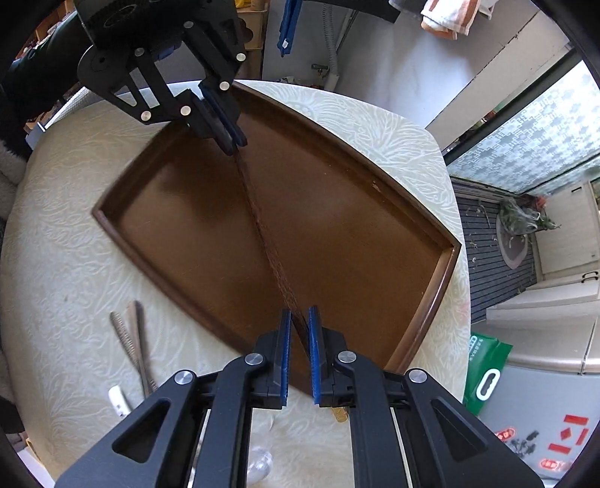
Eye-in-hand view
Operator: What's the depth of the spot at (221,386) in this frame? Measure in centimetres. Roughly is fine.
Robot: Approx. 6 cm.
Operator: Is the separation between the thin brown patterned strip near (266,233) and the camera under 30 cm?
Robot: Yes.
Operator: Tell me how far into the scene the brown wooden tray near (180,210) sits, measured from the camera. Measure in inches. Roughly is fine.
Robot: Approx. 6 in.
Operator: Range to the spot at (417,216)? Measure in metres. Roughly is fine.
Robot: Approx. 0.18 m.
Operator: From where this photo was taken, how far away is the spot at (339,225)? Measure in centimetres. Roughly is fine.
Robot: Approx. 18 cm.
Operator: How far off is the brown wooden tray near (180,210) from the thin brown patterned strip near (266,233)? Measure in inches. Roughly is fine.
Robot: Approx. 3 in.
